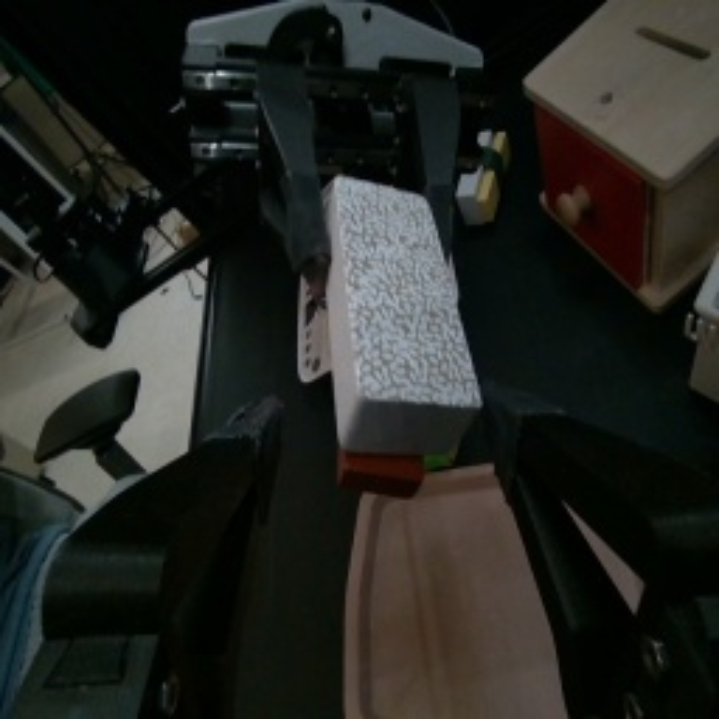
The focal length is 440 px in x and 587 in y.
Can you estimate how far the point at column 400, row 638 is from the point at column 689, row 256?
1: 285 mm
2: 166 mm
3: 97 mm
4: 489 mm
1
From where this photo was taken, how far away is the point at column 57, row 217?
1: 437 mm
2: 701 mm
2
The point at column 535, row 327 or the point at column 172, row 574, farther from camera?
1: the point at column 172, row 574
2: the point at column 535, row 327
2
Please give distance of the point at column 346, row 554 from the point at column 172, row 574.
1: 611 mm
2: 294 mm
2
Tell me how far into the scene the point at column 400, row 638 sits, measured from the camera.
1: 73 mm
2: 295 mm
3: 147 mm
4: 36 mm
2
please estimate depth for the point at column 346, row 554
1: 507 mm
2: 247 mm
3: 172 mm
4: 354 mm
4
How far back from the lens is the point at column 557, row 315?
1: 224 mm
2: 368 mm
2
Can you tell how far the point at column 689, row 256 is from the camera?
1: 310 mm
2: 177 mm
1
